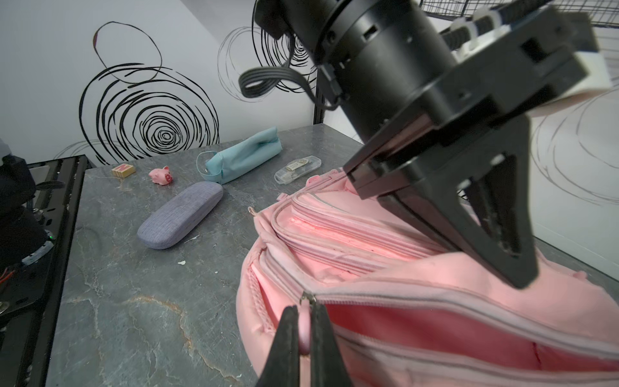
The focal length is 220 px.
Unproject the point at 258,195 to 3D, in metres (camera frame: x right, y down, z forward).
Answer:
(-0.095, 0.007, 0.461)

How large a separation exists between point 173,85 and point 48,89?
0.236 m

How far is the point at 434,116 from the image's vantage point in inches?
2.78

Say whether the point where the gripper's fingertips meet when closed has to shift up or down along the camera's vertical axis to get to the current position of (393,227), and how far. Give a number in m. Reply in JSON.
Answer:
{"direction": "up", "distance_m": 0.030}

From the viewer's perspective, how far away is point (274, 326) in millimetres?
136

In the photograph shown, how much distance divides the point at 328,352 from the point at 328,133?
74.0 centimetres

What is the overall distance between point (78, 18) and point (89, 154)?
27.4cm

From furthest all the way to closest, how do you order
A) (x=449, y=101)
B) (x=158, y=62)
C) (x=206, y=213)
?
(x=158, y=62) → (x=206, y=213) → (x=449, y=101)

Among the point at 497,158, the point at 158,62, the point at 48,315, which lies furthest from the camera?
the point at 158,62

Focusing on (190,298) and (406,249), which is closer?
(406,249)

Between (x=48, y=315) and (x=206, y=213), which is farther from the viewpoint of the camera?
(x=206, y=213)

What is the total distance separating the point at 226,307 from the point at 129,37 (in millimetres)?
592

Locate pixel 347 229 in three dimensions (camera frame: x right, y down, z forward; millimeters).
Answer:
(31, 24, 149)

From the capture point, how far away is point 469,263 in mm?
109

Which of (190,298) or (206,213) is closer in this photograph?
(190,298)

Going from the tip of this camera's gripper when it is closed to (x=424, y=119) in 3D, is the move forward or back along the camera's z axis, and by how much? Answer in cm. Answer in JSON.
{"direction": "back", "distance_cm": 1.8}

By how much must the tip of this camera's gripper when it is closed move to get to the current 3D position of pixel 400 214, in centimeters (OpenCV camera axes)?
(5.8, -3.8, 3.1)

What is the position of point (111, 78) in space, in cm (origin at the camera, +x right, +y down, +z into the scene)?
(-44.4, -24.8, 50.2)

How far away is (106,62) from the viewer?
487 millimetres

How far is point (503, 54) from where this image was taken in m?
0.070

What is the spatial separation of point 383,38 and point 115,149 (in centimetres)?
70.4

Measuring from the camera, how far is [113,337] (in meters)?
0.244

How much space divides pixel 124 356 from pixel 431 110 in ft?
1.115

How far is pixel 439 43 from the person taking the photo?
9.9 centimetres

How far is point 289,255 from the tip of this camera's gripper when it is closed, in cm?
6.2

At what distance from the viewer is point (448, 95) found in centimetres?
6.8

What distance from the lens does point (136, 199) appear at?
427 millimetres
